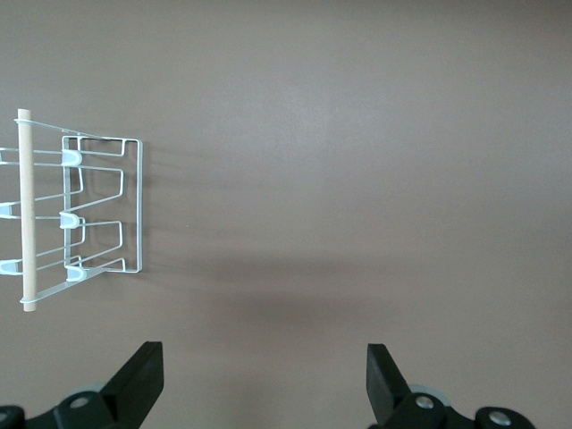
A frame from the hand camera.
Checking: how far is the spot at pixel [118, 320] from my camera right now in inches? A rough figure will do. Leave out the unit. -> 24
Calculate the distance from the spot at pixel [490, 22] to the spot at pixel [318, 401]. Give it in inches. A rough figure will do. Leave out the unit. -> 27
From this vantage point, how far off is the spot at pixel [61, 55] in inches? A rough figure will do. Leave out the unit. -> 22
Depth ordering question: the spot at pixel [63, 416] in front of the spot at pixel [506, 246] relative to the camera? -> Yes.
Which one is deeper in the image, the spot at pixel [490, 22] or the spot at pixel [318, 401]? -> spot at pixel [318, 401]
